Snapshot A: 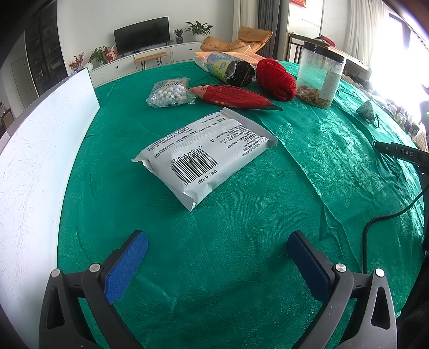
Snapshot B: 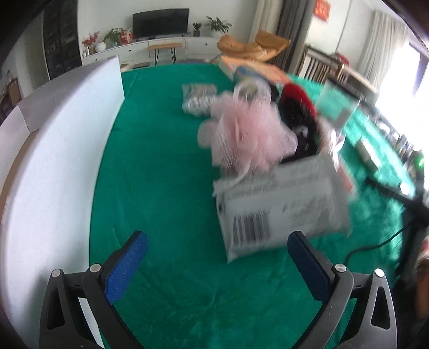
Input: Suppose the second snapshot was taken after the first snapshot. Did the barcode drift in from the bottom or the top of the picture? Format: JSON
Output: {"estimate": "the top"}
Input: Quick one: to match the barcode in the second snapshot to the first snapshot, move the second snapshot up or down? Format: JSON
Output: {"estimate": "up"}
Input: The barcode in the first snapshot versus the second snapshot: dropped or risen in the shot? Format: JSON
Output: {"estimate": "risen"}
